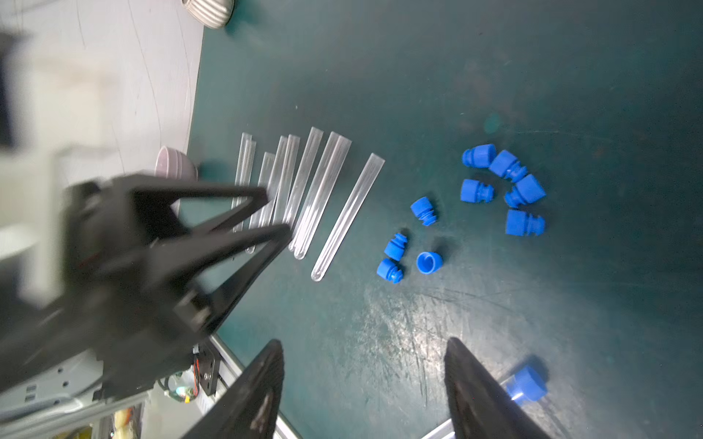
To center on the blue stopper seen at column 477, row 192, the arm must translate right.
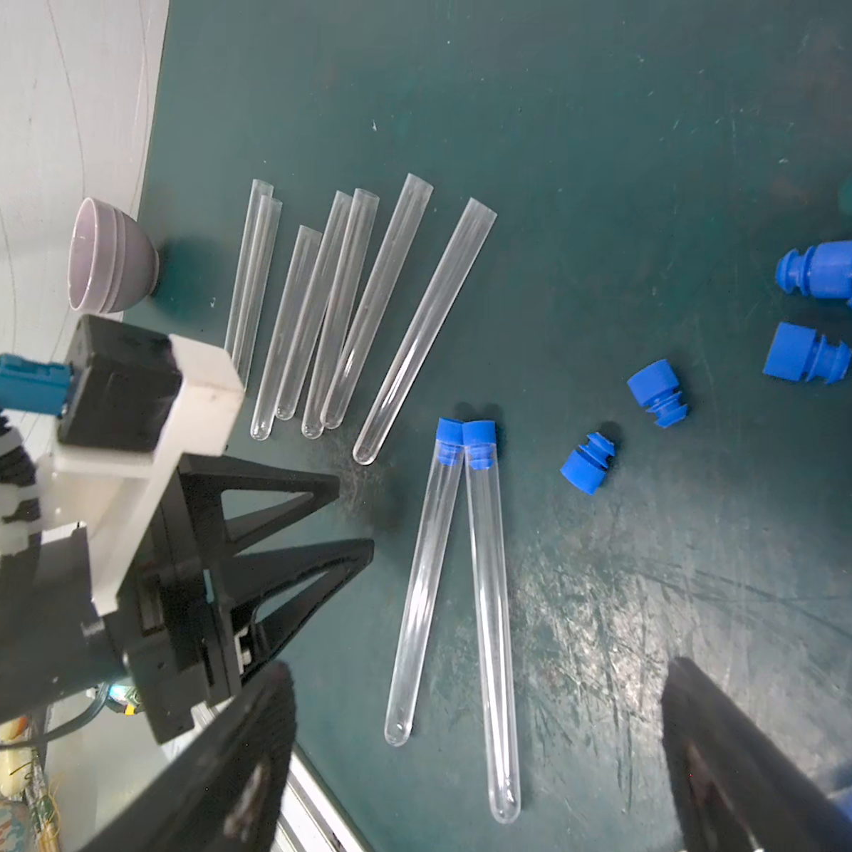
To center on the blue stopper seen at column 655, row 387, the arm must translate right.
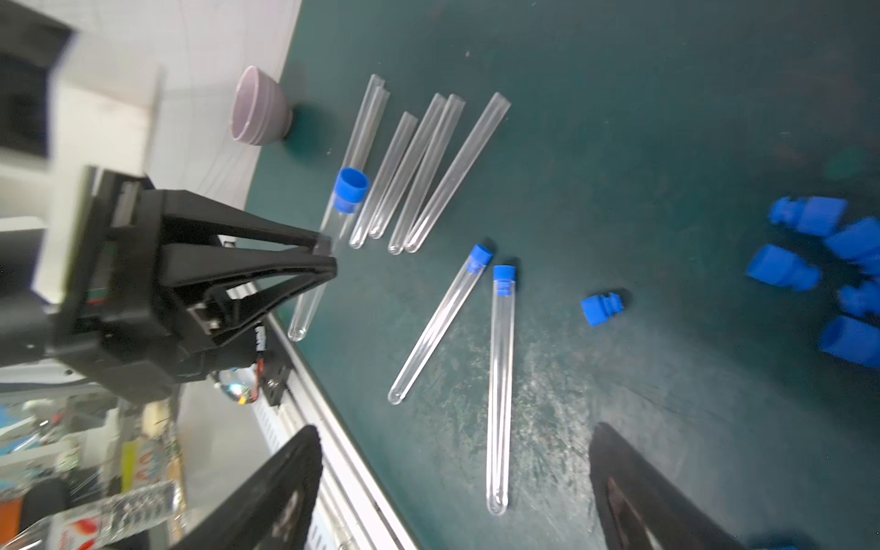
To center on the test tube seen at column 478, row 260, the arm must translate right.
